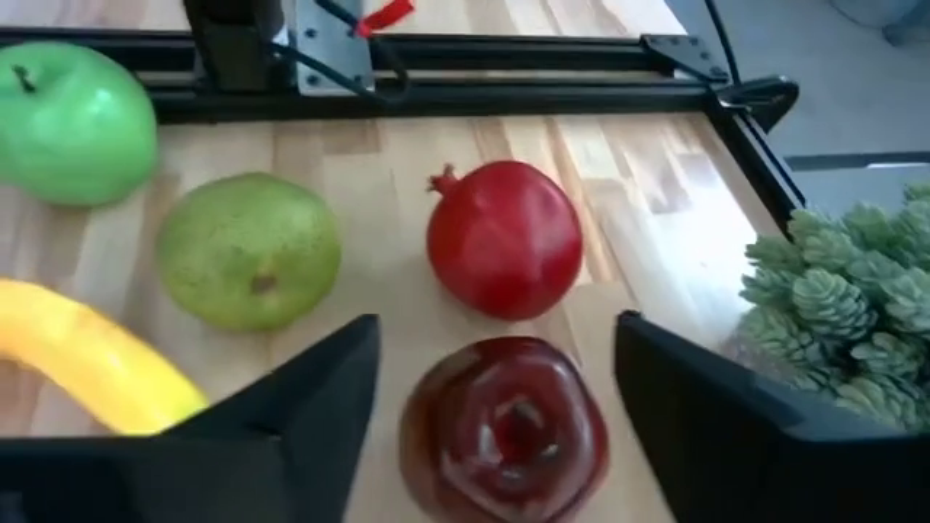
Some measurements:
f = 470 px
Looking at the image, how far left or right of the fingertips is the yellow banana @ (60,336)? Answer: I'd say 17.7 centimetres to the left.
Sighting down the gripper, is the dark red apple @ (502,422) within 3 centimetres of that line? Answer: No.
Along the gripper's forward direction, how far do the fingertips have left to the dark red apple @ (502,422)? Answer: Around 2.8 centimetres to go.
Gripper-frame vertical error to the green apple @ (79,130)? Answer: It's 3.4 centimetres up.
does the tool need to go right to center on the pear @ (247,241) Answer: No.
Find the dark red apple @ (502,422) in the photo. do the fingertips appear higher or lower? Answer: The fingertips are higher in the photo.
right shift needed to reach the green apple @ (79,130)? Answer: No.
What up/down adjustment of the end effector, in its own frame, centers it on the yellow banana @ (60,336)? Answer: It's 4.3 centimetres down in the gripper's frame.
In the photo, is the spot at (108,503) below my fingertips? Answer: Yes.
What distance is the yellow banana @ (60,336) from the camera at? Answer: It's 19.3 centimetres away.
